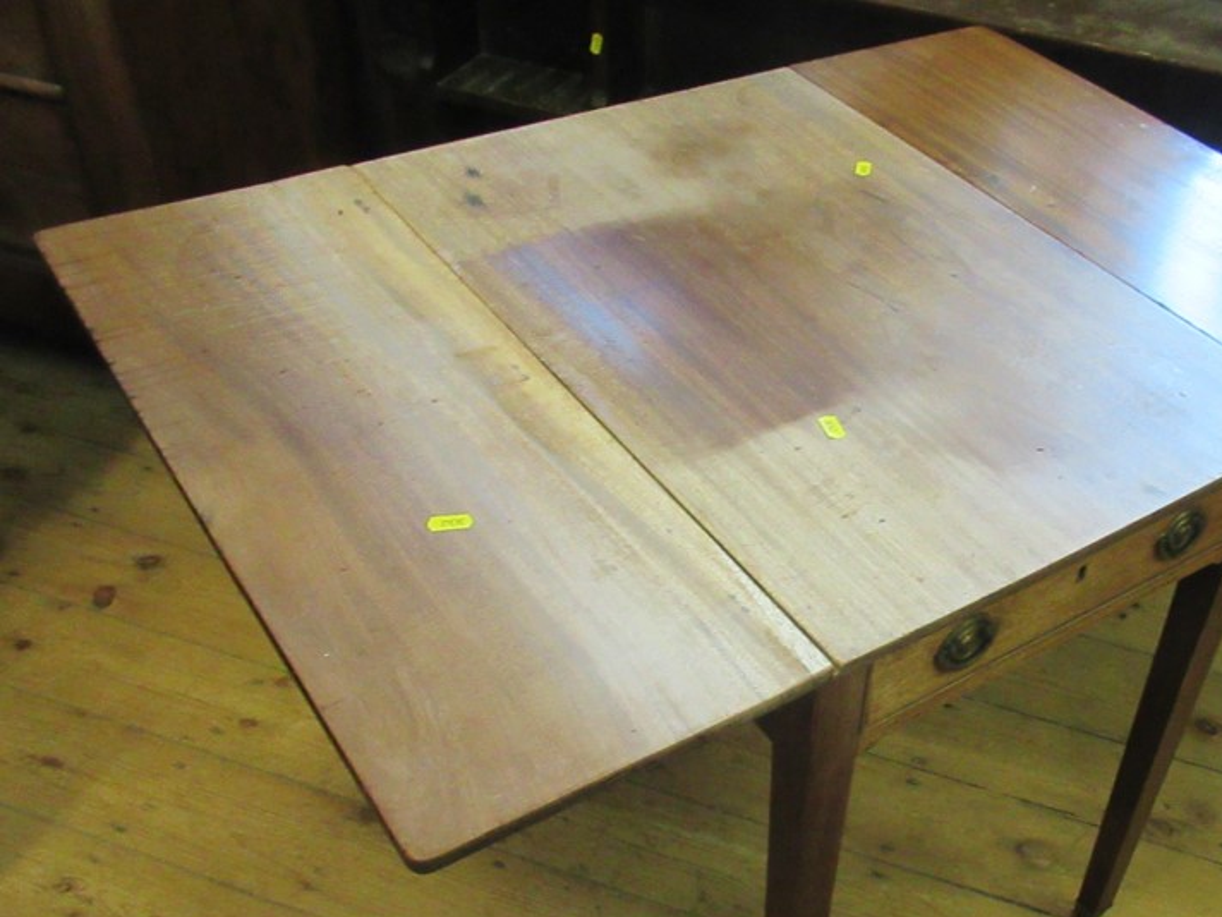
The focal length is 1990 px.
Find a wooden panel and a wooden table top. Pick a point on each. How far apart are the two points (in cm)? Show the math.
Wooden panel: at (845, 327), depth ≈ 162.0 cm
Wooden table top: at (713, 392), depth ≈ 153.9 cm
Offset across the image ≈ 12.2 cm
Depth offset = 162.0 - 153.9 = 8.1 cm
Straight-line distance = √(offset across the image² + depth offset²) = √(12.2² + 8.1²) = 14.6 cm
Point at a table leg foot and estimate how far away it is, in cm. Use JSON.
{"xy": [1173, 698], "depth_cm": 182.0}
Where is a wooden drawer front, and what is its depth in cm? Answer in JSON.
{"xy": [1054, 605], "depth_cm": 155.3}
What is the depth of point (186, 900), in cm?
203.1
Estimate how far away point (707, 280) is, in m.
1.66
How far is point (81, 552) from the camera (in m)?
2.44
